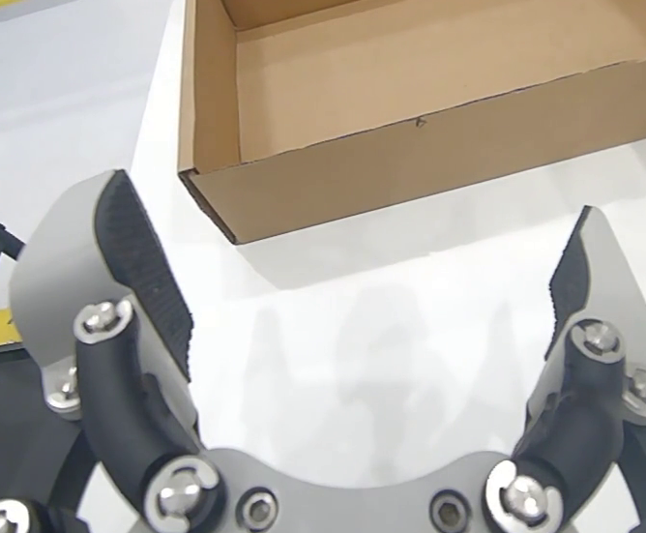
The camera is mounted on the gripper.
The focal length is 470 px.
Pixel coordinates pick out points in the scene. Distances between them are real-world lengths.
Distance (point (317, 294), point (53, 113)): 1260 millimetres
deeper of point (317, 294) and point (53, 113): point (53, 113)
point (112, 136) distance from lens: 1104 millimetres
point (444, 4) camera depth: 325 millimetres
